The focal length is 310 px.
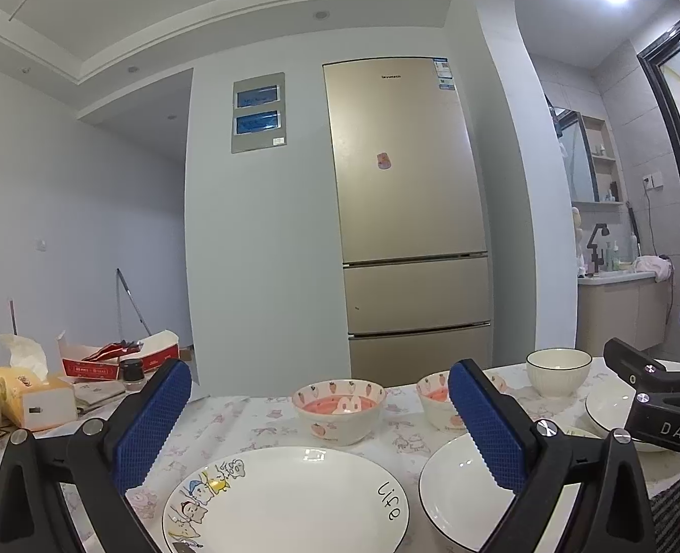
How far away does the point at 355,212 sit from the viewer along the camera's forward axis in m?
1.041

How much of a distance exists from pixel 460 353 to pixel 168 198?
11.130ft

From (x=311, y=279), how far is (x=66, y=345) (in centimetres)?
125.0

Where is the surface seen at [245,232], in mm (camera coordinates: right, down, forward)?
(-502, -236, 1592)

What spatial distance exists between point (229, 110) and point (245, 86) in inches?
7.17

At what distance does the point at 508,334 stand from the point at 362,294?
82.7 centimetres

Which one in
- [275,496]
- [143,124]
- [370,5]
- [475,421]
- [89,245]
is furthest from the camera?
[143,124]

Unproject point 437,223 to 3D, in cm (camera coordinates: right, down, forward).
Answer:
(33.4, -17.9, 102.0)

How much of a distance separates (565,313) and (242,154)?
1.790 meters

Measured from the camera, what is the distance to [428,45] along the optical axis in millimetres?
1490

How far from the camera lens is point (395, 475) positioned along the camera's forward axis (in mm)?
278

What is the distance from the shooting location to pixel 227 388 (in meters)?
1.631

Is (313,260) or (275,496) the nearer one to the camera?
(275,496)

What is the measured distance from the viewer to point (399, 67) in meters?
1.006

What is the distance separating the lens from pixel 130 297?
2.469 m

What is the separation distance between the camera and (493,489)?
215mm

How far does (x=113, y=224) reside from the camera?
2.278 meters

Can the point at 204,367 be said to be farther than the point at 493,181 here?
Yes

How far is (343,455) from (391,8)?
2082 mm

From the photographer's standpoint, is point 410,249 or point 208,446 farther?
point 410,249

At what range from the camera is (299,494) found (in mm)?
254

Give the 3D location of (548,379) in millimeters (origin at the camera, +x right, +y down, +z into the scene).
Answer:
(303, 148, 358)

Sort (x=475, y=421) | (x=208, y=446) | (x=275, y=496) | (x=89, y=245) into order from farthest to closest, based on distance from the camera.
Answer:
(x=89, y=245) → (x=208, y=446) → (x=275, y=496) → (x=475, y=421)
